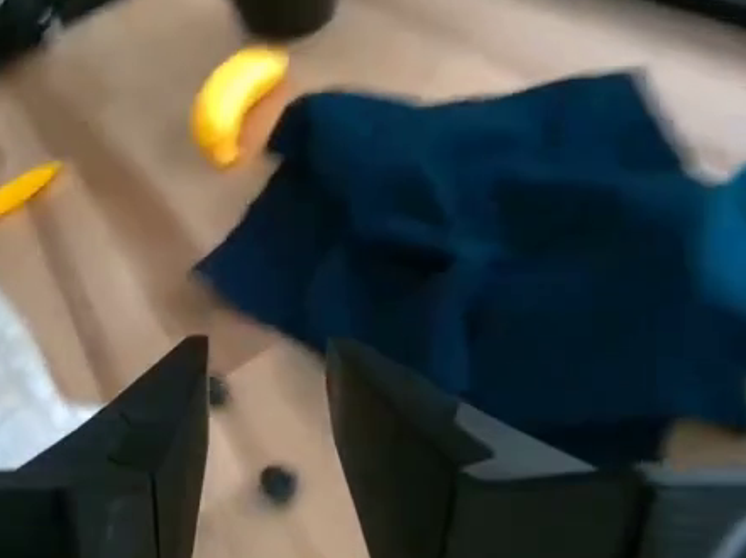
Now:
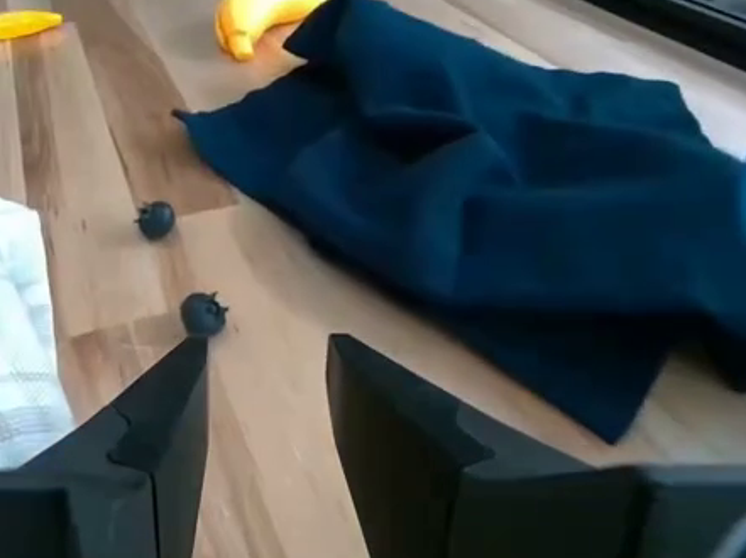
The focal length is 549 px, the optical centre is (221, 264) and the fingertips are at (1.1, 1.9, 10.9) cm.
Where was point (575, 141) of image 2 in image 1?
[553, 202]
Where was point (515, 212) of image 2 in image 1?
[510, 320]
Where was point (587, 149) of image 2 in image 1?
[565, 211]
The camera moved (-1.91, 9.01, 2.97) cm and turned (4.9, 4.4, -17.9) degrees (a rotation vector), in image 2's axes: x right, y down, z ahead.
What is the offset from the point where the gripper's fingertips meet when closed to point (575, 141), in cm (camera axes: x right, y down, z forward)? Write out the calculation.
Same point in image 1: (553, 202)
Lens distortion: small
With the camera's turn undone = (553, 202) rotated by (-4.9, -4.4, 17.9) degrees = (495, 344)
Shift in y = 344 − 141 = 203 px
Pixels from centre = 344 − 264 = 80 px
Depth = (focal length × move down − pixels from centre × move ahead) / shift = (549 × 9.01 − 80 × 2.97) / 203 = (4946.49 − 237.6) / 203 = 4708.89 / 203 = 23.2 cm
Right of the camera ≈ 15.1 cm
Down from the camera ≈ -5.3 cm
Offset = (right, down, depth) − fingertips = (15.1, -5.3, 23.2) − (1.1, 1.9, 10.9) = (14.0, -7.2, 12.3) cm
If I closed now, would that point be between the fingertips? no
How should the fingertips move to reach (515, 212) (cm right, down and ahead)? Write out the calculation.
Same point in image 1: (510, 320)
Lens distortion: small
With the camera's turn undone = (510, 320) rotated by (-4.9, -4.4, 17.9) degrees = (426, 443)
Shift in y = 443 − 212 = 231 px
Pixels from centre = 443 − 264 = 179 px
Depth = (focal length × move down − pixels from centre × move ahead) / shift = (549 × 9.01 − 179 × 2.97) / 231 = (4946.49 − 531.63) / 231 = 4414.86 / 231 = 19.1 cm
Right of the camera = (x − centre x) × depth / focal length = (515 − 221) × 19.1 / 549 = 10.2 cm
Down from the camera = (y − centre y) × depth / focal length = (212 − 264) × 19.1 / 549 = -1.8 cm
Offset = (right, down, depth) − fingertips = (10.2, -1.8, 19.1) − (1.1, 1.9, 10.9) = (9.1, -3.7, 8.2) cm
If I closed now, would that point be between the fingertips? no
